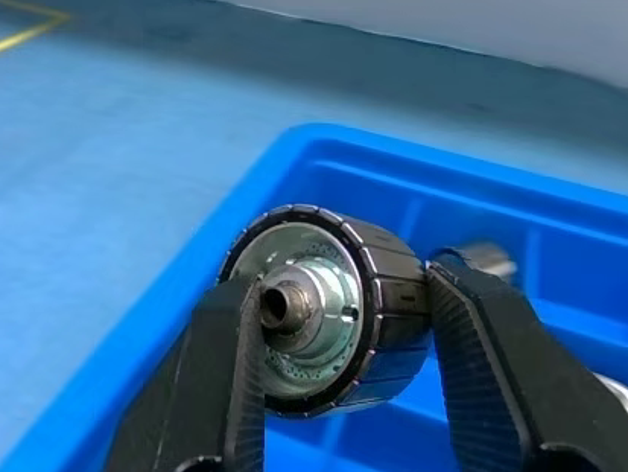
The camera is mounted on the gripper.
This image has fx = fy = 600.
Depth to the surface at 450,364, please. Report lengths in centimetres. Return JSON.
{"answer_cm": 9.0}
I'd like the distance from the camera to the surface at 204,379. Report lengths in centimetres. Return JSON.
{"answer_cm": 7.0}
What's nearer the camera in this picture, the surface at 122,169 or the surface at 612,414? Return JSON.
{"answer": "surface at 612,414"}
